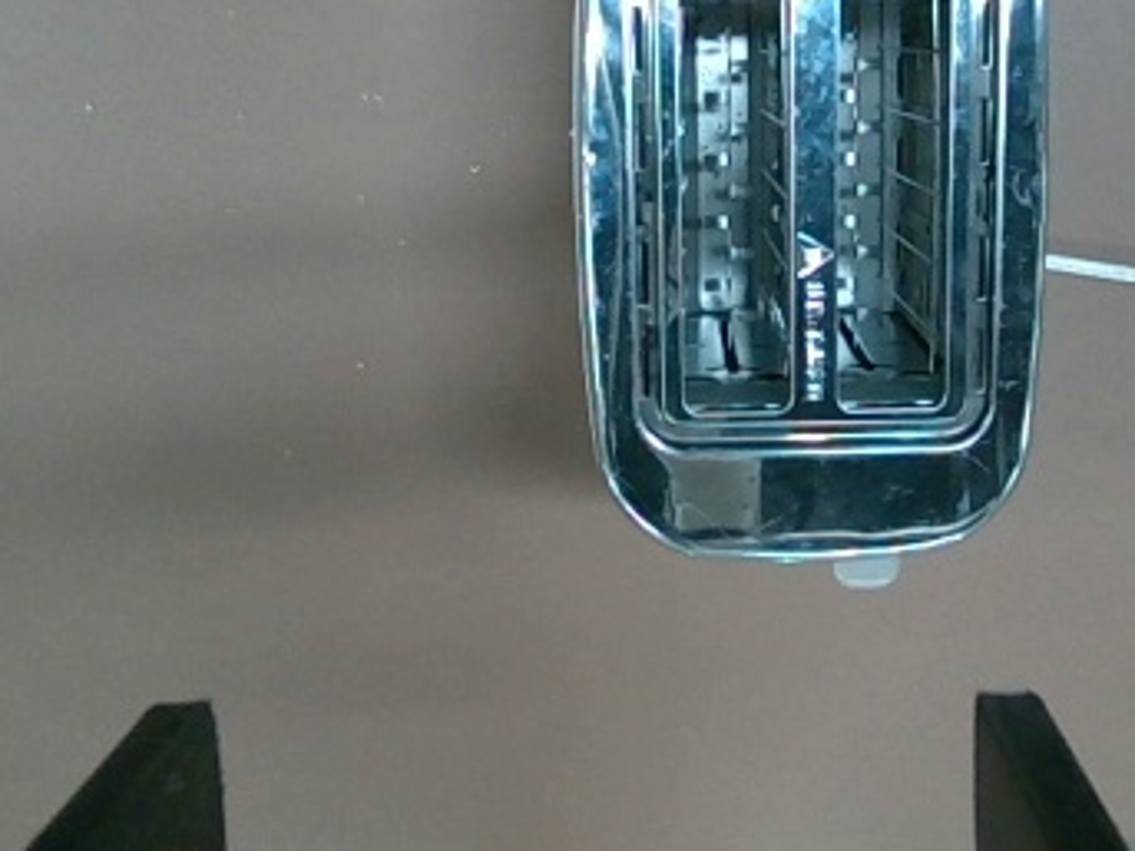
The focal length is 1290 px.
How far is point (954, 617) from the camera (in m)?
0.637
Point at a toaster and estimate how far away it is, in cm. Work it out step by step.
Location: (812, 220)
Edge pixels: (577, 185), (1044, 185)
Apparent size = 1044 − 577 = 467 px
Actual size ≈ 15.4 cm
Depth = focal length × actual size / apparent size = 1290 × 15.4 / 467 = 42.5 cm
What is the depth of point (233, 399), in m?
0.616
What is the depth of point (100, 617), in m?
0.634
